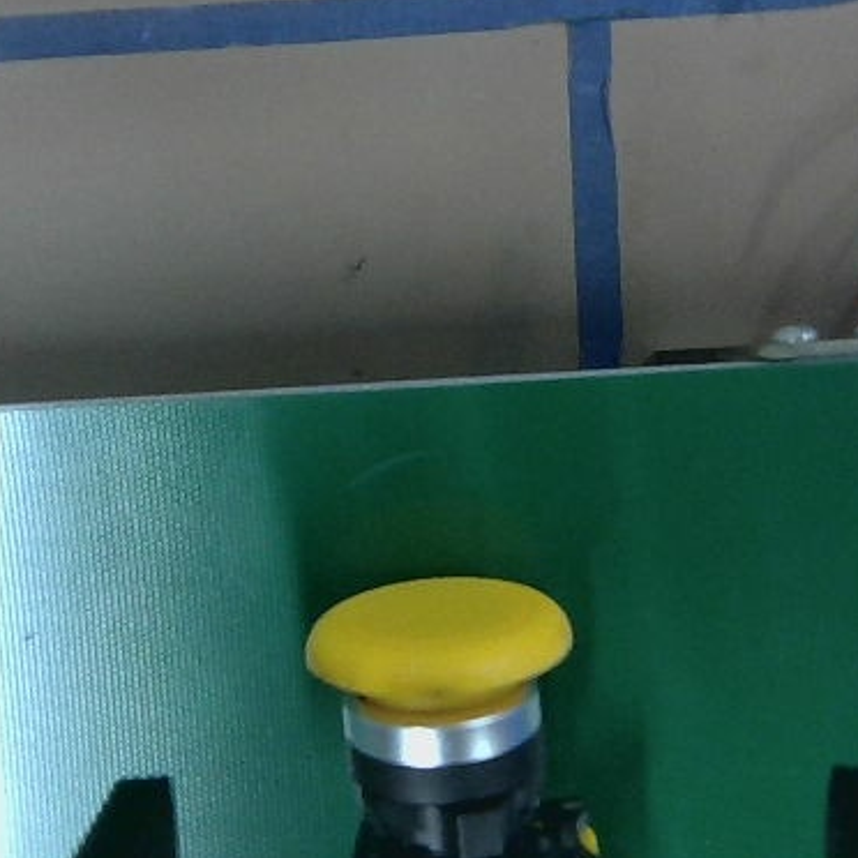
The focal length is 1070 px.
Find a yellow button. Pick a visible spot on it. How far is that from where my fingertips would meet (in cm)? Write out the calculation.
Where the fingertips would meet: at (494, 796), depth ≈ 16.0 cm
Yellow button: at (453, 642), depth ≈ 16.0 cm
Ahead = object depth − fingertip depth = 16.0 − 16.0 = 0.0 cm
Right of the fingertips ≈ -0.6 cm
Down from the fingertips ≈ -2.3 cm
Total distance = √(ahead² + right² + down²) = √(0.0² + (-0.6)² + (-2.3)²) = 2.4 cm
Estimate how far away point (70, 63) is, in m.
0.247
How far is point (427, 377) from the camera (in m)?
0.249
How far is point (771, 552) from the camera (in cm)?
17.9
